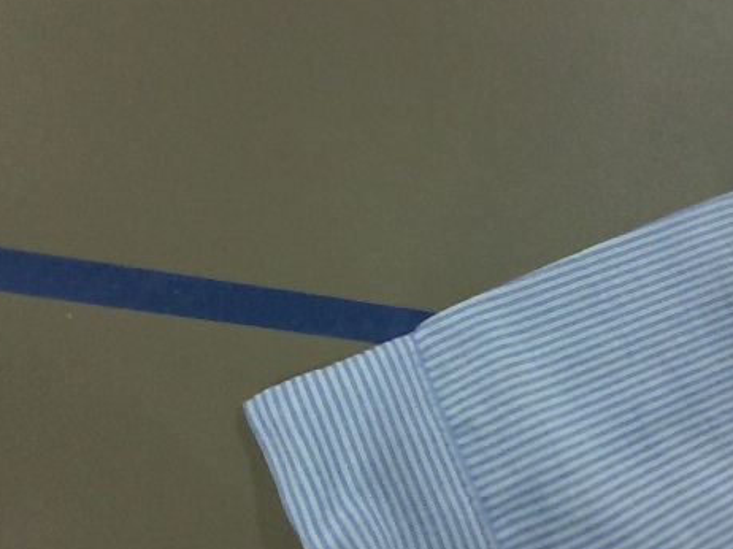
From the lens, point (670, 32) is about 209 mm away.
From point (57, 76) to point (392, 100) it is 81 mm.
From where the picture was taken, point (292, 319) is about 178 mm away.
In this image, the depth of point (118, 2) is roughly 186 mm.
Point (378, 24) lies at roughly 196 mm from the camera.
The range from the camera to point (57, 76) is 180 mm.
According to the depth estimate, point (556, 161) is 197 mm from the camera.
